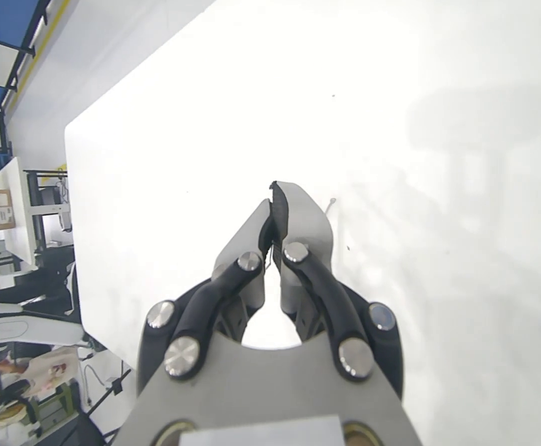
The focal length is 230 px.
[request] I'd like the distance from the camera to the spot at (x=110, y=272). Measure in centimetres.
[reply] From where the picture was taken, the spot at (x=110, y=272) is about 54.0 centimetres away.
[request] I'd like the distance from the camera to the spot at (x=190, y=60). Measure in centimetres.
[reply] From where the picture was taken, the spot at (x=190, y=60) is about 28.0 centimetres away.
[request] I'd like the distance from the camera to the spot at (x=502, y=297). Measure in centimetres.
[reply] From where the picture was taken, the spot at (x=502, y=297) is about 13.8 centimetres away.
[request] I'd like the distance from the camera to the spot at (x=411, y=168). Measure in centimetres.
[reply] From where the picture was taken, the spot at (x=411, y=168) is about 15.6 centimetres away.
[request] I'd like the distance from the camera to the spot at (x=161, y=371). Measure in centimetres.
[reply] From where the picture was taken, the spot at (x=161, y=371) is about 6.4 centimetres away.
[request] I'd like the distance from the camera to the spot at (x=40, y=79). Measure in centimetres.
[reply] From where the picture was taken, the spot at (x=40, y=79) is about 253.8 centimetres away.
